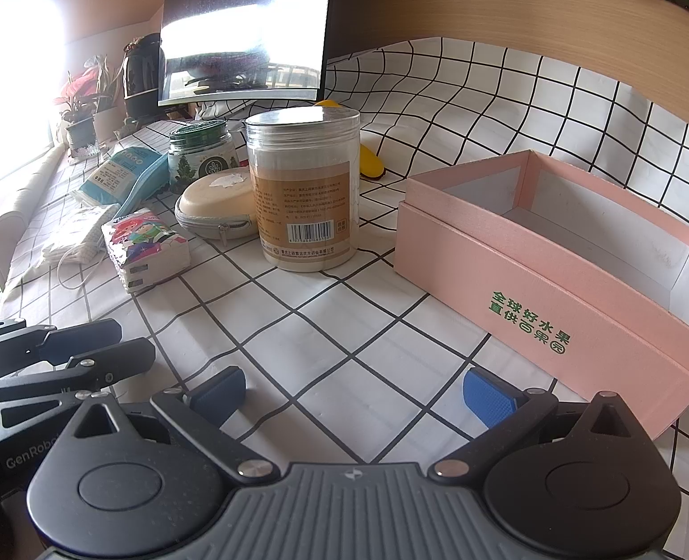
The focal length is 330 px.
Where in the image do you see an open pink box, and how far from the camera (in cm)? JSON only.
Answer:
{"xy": [573, 268], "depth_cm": 12.9}

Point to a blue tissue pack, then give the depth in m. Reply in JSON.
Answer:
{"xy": [115, 174], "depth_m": 0.314}

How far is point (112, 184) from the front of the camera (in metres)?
0.31

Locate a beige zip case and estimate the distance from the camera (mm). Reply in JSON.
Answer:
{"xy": [220, 206], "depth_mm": 249}

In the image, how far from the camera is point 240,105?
1.867 feet

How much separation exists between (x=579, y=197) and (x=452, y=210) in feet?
0.63

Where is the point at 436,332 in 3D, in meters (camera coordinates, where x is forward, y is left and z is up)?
(0.189, -0.054, -0.031)

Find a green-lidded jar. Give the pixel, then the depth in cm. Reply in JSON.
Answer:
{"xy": [200, 150], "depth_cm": 30.2}

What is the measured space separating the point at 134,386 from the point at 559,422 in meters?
0.19

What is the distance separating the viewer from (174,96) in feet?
2.28

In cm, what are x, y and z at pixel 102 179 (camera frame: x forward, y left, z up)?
(30.8, 28.7, 12.0)

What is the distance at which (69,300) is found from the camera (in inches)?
8.19

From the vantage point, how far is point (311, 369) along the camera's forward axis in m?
0.17

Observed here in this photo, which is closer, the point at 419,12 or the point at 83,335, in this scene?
the point at 83,335

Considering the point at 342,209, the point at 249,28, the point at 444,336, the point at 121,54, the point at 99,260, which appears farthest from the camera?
the point at 121,54

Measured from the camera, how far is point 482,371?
116 mm

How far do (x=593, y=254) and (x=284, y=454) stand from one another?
11.94 inches

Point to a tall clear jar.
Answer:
[305, 188]

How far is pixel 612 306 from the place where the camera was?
0.12 m

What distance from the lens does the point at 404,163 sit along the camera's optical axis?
386 millimetres

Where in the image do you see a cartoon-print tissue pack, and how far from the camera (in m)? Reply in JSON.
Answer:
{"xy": [144, 250], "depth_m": 0.206}

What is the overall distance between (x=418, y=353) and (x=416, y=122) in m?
0.31

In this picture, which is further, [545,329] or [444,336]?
[444,336]
